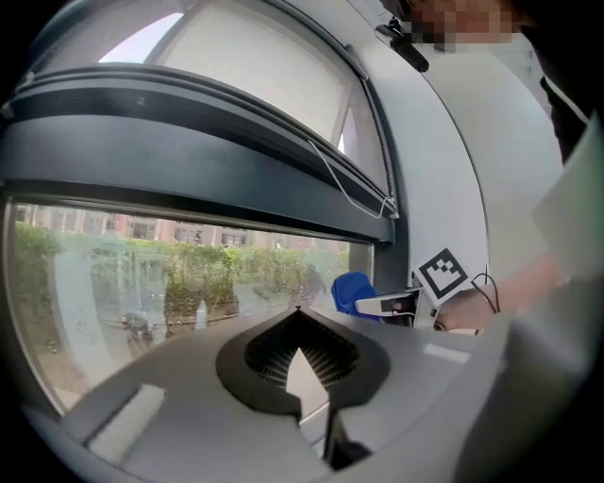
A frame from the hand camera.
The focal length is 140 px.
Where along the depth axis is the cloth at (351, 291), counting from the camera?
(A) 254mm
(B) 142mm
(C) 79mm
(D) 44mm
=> A
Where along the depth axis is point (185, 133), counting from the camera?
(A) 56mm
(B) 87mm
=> B
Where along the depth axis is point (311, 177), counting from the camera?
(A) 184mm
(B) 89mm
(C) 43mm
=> A
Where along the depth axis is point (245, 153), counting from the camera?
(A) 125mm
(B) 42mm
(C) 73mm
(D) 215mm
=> A
